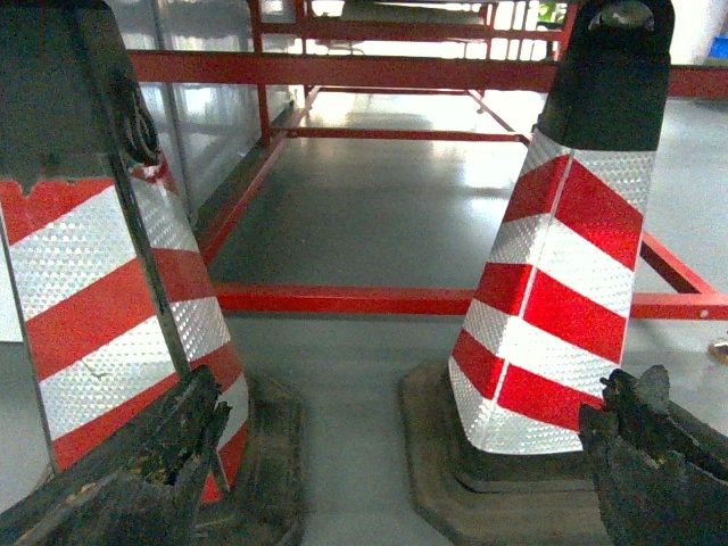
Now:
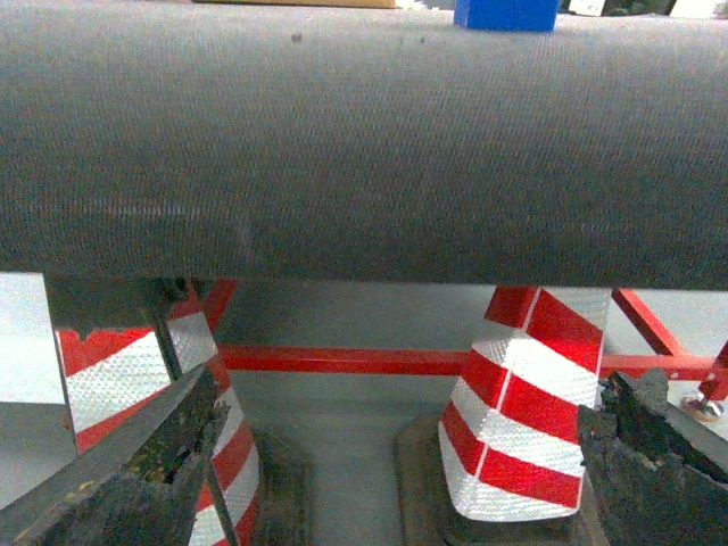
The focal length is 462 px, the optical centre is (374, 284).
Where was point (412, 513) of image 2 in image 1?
[420, 452]
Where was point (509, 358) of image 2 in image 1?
[533, 252]
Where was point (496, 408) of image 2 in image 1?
[518, 315]
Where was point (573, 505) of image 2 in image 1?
hidden
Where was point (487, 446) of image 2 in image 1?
[507, 362]
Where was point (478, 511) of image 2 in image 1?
[496, 442]
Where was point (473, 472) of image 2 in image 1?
[491, 396]
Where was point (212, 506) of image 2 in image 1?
hidden
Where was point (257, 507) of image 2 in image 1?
[246, 441]
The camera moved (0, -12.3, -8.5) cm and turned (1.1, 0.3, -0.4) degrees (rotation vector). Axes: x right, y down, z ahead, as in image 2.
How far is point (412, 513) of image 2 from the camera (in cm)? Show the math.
Match in image 1: (420, 452)
Lens distortion: small
Corrected for the turn = (420, 452) rotated by (-1.1, -0.3, 0.4) degrees = (417, 462)
Parallax in y = 462 - 513 = -51 px
Pixels from centre = 462 - 284 = 178 px
Depth = (focal length * move down - pixels from centre * move ahead) / parallax = (462 * (-12.3) - 178 * (-8.5)) / (-51) = (-5682.6 - (-1513)) / (-51) = -4169.6 / (-51) = 81.8 cm
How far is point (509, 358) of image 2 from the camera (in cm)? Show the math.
Match in image 1: (533, 252)
Lens distortion: small
Corrected for the turn = (533, 252) rotated by (-1.1, -0.3, 0.4) degrees = (530, 262)
Parallax in y = 262 - 358 = -96 px
Pixels from centre = 262 - 284 = -22 px
Depth = (focal length * move down - pixels from centre * move ahead) / parallax = (462 * (-12.3) - (-22) * (-8.5)) / (-96) = (-5682.6 - 187) / (-96) = -5869.6 / (-96) = 61.1 cm
